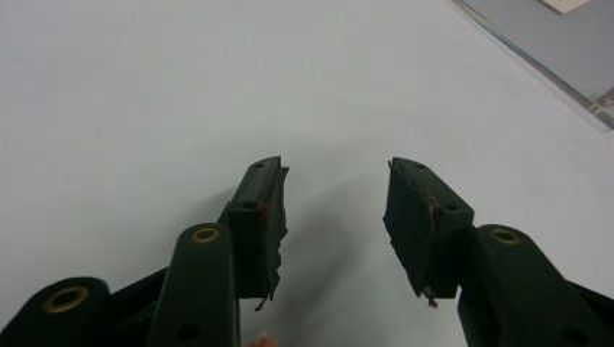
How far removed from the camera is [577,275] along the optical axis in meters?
0.13

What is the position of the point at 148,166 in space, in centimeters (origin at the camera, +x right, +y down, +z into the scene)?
(-6.7, -0.3, 13.3)

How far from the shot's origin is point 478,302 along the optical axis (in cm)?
6.5

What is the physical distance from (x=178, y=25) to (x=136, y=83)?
4.8 centimetres

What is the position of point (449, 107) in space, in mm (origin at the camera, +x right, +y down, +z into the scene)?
(76, -35, 168)

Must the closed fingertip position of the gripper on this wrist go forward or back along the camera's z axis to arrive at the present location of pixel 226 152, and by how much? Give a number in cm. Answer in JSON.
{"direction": "forward", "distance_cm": 2.7}

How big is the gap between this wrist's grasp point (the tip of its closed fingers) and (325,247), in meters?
0.02

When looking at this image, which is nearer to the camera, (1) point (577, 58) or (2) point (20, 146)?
(2) point (20, 146)

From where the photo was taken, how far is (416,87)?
0.567 feet

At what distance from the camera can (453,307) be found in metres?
0.11

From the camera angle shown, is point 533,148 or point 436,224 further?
point 533,148

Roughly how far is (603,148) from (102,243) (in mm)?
240

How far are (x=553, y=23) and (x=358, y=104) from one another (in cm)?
17.2

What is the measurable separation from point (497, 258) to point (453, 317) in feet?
0.21

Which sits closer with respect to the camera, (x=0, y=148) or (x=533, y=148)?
(x=0, y=148)

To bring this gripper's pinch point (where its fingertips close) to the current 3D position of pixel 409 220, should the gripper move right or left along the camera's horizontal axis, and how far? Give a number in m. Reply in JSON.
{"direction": "right", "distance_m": 0.018}

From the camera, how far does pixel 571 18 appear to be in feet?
0.74

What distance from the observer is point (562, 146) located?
0.16 m

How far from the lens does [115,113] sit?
144mm

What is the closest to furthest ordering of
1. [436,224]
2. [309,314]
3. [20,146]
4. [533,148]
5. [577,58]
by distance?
[436,224] → [309,314] → [20,146] → [533,148] → [577,58]

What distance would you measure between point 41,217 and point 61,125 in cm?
4.4

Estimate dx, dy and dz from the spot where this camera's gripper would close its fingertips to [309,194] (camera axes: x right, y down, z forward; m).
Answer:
(-0.009, 0.001, 0.020)

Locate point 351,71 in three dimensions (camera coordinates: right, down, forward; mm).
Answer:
(24, -57, 174)

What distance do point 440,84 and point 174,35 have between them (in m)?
0.15

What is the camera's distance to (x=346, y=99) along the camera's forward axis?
0.16 meters

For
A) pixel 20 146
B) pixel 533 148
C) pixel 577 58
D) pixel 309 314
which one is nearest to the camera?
pixel 309 314

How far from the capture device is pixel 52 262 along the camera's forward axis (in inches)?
4.33
